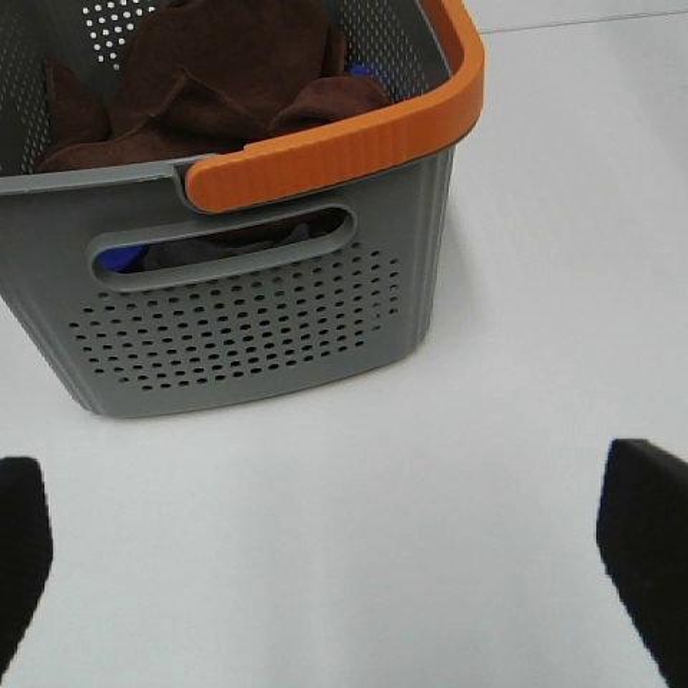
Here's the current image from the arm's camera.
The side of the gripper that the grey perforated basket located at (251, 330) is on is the left.
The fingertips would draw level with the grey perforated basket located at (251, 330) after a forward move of 10 inches.
